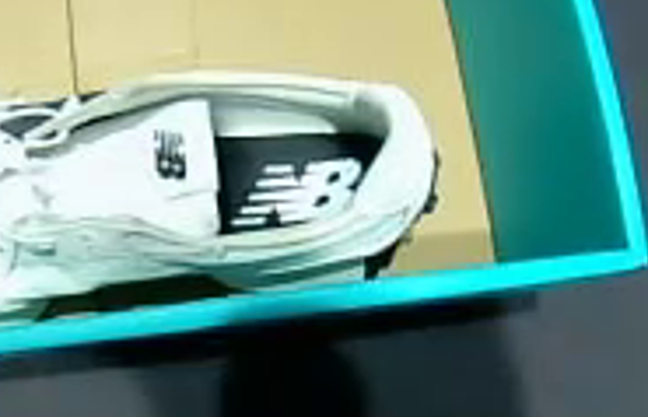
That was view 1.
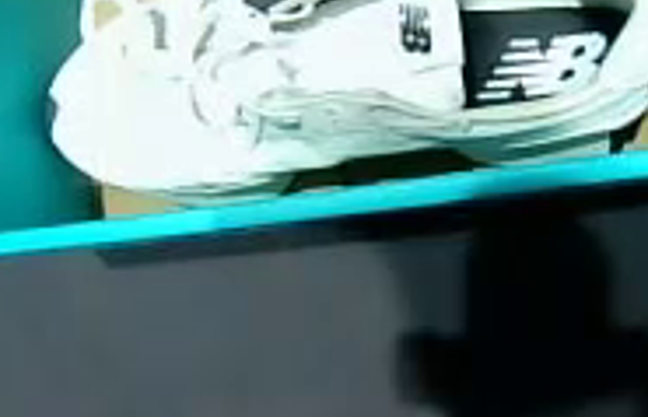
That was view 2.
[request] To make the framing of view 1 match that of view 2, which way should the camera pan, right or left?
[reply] Left
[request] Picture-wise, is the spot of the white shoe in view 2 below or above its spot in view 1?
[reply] Above
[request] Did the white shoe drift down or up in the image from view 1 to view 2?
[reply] Up
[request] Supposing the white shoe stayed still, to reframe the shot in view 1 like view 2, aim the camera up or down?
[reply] Down
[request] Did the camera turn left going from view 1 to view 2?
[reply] Yes
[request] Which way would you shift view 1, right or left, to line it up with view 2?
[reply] Right
